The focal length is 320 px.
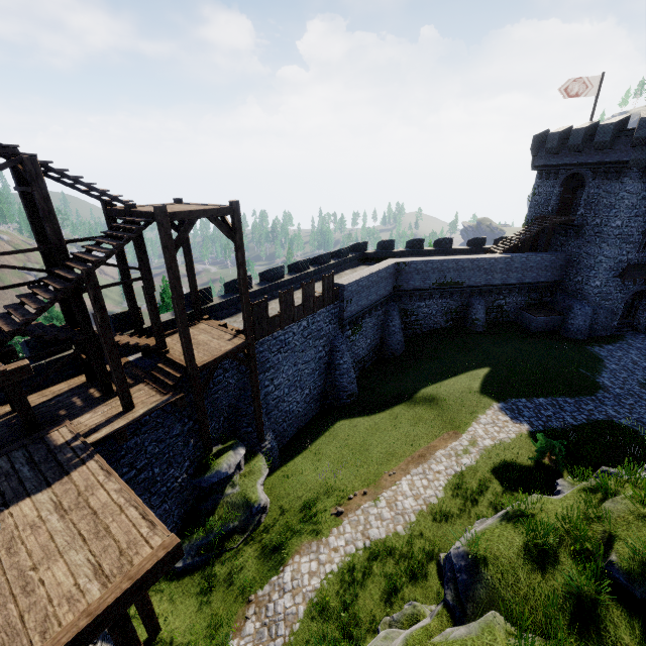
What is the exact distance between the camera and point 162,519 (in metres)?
12.3

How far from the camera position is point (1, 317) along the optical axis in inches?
356

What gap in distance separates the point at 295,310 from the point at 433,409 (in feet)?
37.2

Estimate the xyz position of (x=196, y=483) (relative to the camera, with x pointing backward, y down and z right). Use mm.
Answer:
(-13500, 6729, -5295)

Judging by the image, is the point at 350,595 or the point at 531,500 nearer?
the point at 531,500

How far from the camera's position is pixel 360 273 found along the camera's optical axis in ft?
79.0

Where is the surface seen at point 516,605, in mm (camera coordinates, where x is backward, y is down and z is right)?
(-7051, 6158, 4219)

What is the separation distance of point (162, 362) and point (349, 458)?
11.1 metres

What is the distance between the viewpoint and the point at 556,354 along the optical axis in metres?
25.8

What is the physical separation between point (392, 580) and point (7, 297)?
105m

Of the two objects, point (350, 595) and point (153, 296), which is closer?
point (350, 595)

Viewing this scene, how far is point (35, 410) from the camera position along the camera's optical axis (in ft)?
37.8

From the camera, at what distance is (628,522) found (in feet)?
26.1

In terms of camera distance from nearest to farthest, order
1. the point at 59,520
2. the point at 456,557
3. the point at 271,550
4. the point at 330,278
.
the point at 59,520 < the point at 456,557 < the point at 271,550 < the point at 330,278

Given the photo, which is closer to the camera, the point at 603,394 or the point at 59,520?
the point at 59,520

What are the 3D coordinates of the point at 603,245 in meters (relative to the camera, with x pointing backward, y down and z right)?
(-26.67, -6.38, 23.13)

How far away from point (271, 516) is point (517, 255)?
2850 cm

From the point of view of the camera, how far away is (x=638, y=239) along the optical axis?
2647cm

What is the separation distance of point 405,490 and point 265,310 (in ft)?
35.5

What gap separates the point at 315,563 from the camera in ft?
39.1

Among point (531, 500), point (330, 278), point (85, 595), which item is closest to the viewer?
point (85, 595)

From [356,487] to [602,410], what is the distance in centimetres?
1575

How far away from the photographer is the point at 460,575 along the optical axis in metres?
8.04
